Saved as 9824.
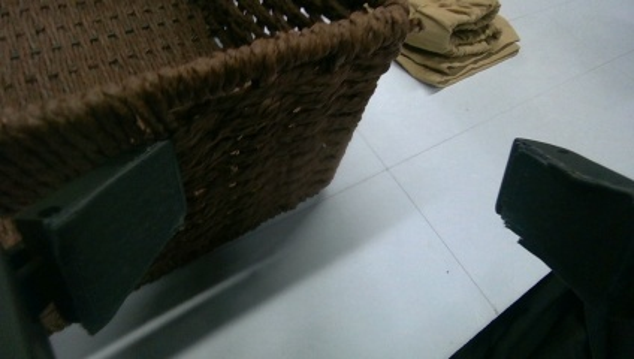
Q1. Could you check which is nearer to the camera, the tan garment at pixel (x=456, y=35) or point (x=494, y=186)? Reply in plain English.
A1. Point (x=494, y=186) is closer.

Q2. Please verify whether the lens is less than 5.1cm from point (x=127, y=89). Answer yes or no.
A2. No.

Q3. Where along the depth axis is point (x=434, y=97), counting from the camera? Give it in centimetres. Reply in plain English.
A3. Maybe 27cm.

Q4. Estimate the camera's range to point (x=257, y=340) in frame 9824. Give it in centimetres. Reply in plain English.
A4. The depth is 16cm.

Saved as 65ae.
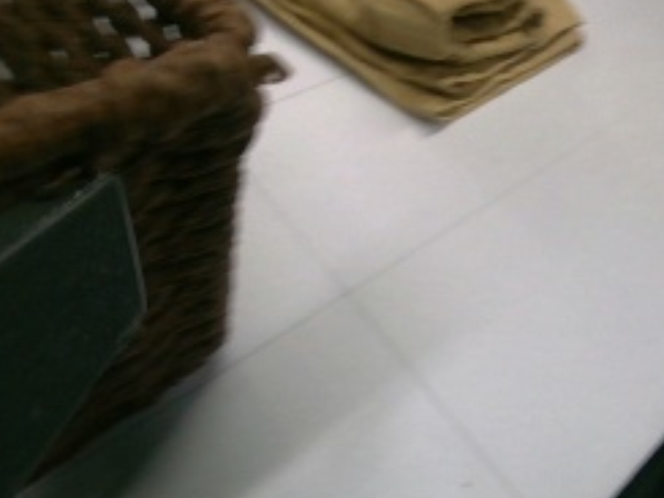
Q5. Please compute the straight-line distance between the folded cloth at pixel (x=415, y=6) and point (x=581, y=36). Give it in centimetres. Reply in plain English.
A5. My estimate is 12cm.

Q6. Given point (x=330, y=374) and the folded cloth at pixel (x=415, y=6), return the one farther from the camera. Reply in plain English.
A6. It would be the folded cloth at pixel (x=415, y=6).

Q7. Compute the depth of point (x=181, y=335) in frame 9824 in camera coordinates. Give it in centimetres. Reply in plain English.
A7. Roughly 15cm.

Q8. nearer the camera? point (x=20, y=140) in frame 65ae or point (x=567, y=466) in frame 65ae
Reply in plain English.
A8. Going with point (x=20, y=140) in frame 65ae.

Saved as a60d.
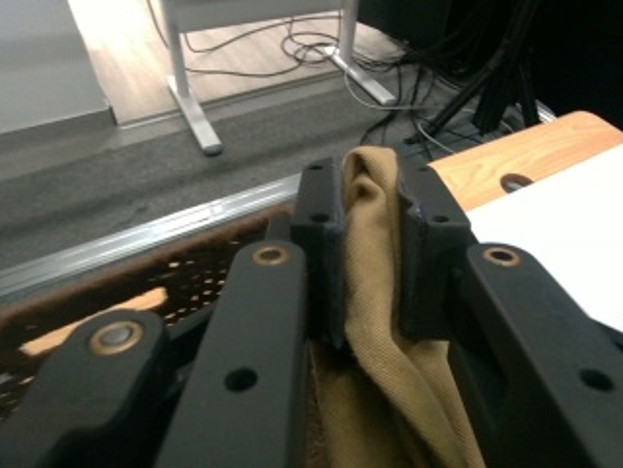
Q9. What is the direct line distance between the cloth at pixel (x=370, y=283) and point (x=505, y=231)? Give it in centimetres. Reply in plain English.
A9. My estimate is 40cm.

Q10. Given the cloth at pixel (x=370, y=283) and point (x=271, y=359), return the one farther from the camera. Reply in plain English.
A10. Probably the cloth at pixel (x=370, y=283).

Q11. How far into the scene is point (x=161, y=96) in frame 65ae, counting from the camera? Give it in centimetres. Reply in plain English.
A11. That's 9cm.

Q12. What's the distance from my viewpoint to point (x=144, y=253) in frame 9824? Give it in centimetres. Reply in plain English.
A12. Roughly 7cm.

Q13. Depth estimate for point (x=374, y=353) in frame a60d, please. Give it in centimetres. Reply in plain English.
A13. Estimated at 9cm.

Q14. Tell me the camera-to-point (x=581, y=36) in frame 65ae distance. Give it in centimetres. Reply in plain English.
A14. Approximately 32cm.

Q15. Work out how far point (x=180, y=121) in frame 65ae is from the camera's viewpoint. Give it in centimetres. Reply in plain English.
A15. About 9cm from the camera.

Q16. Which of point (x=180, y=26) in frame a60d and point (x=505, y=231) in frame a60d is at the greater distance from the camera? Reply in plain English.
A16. I'd go with point (x=180, y=26) in frame a60d.

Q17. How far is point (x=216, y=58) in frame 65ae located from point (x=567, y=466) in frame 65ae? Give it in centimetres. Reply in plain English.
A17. Around 17cm.

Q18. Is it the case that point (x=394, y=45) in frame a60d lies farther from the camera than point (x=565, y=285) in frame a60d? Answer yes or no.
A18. Yes.

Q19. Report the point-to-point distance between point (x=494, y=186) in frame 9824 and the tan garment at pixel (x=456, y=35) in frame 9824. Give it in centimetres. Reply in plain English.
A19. roughly 14cm

